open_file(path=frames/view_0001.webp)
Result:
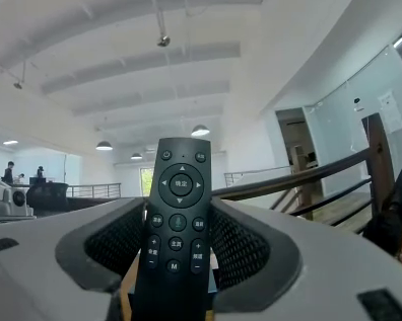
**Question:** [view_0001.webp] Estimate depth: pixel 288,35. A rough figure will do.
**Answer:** It's 5 ft away.

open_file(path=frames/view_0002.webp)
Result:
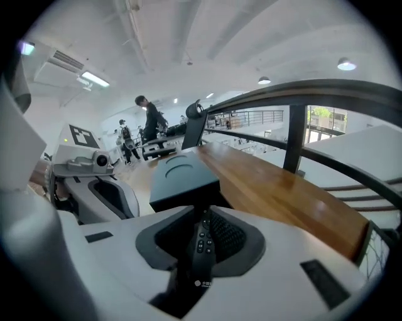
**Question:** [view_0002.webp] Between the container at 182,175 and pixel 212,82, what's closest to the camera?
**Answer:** Going with the container at 182,175.

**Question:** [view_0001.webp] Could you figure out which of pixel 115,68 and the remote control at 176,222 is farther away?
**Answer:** Pixel 115,68 is more distant.

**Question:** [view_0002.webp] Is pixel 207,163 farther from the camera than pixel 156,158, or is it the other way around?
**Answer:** It's pixel 156,158.

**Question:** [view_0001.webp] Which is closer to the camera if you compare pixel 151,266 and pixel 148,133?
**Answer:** Pixel 151,266, it seems.

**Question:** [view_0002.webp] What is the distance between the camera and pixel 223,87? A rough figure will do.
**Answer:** 12 ft.

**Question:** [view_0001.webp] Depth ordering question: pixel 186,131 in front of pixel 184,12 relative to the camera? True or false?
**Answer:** False.

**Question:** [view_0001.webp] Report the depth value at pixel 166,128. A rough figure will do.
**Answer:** It's about 19 ft away.

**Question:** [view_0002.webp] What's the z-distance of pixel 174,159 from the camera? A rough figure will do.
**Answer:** Roughly 1 ft from the viewpoint.

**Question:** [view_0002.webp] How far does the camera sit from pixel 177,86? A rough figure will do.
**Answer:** 11 ft or so.

